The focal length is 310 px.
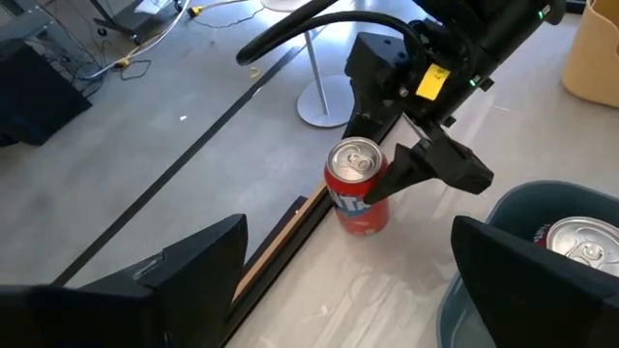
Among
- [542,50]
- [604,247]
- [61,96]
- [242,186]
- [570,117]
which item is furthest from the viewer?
[61,96]

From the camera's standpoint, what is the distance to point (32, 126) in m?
2.270

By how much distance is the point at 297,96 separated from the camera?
197.5cm

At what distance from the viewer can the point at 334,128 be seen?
5.716 ft

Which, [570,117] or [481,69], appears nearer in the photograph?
[481,69]

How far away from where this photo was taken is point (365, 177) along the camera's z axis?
30.1cm

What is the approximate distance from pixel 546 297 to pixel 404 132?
0.425m

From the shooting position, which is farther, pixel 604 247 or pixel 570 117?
pixel 570 117

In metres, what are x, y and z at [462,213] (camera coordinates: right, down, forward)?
(0.185, 0.045, 0.383)

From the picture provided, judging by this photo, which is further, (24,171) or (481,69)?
(24,171)

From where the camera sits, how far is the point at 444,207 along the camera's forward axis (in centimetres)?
39.3

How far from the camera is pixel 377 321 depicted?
33.7cm

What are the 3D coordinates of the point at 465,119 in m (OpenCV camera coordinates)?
(0.227, -0.085, 0.461)

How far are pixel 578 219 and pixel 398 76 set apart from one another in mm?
171

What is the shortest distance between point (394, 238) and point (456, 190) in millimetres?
104

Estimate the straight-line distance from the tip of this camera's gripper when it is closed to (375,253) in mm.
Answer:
287

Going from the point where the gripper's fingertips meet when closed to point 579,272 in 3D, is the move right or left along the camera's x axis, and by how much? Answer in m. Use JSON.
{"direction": "right", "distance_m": 0.047}

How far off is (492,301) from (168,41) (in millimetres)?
3276

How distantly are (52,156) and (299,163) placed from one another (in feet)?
6.147

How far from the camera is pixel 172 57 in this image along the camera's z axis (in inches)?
102.96

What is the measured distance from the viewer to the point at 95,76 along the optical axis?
2.637 metres

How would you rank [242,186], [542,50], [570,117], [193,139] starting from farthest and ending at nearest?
[193,139], [242,186], [542,50], [570,117]

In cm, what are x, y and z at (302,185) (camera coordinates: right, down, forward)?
(-5.1, 4.1, 157.4)

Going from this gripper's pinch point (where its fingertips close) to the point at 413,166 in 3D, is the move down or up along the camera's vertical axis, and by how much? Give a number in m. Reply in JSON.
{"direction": "up", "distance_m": 0.028}

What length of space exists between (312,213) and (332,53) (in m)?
1.966

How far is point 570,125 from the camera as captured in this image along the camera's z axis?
0.418 metres

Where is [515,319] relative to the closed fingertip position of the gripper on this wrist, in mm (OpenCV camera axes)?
(39, 15, -35)
